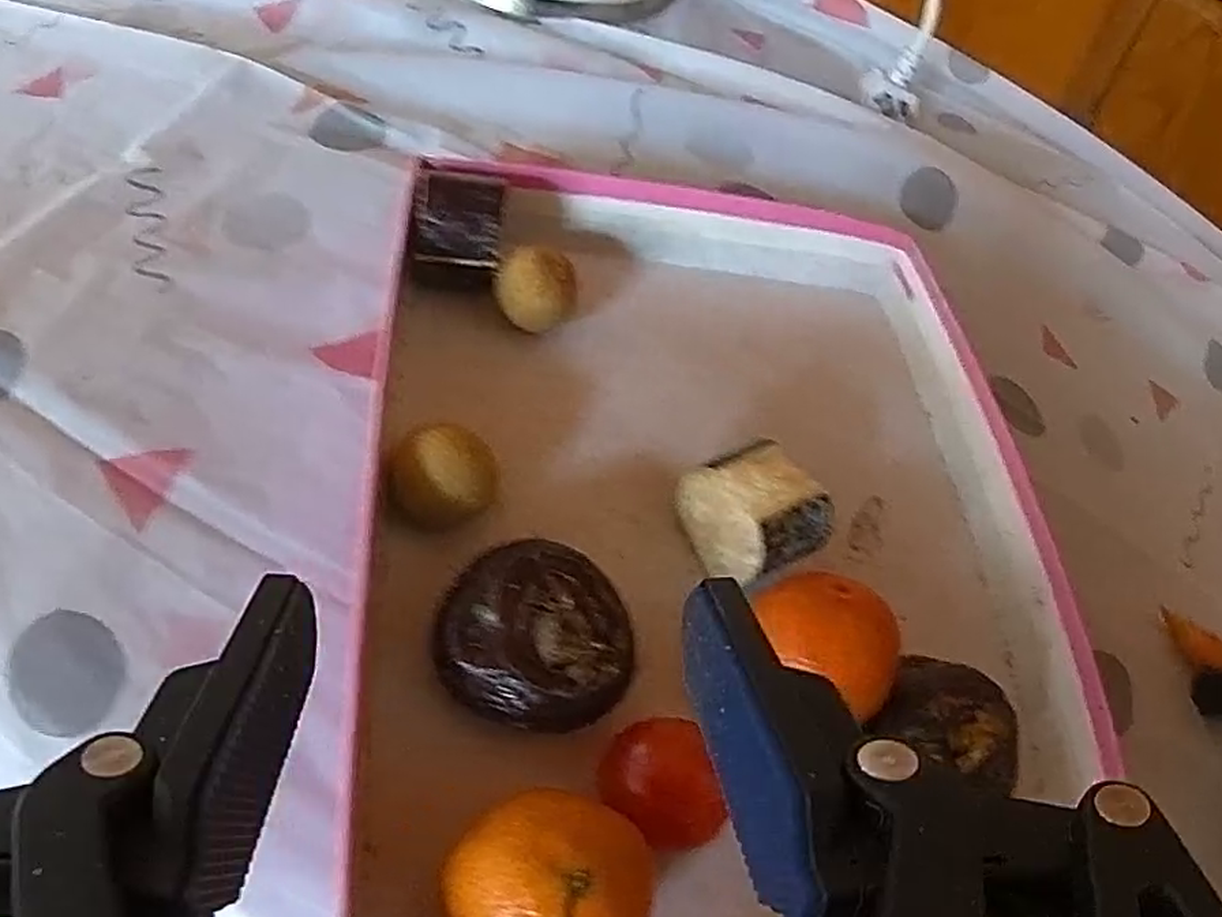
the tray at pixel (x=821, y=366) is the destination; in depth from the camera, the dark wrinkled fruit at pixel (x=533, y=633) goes farther
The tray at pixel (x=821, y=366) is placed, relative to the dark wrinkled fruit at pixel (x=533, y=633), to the right in this shot.
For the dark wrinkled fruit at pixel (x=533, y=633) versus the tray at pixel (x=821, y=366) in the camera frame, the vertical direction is down.
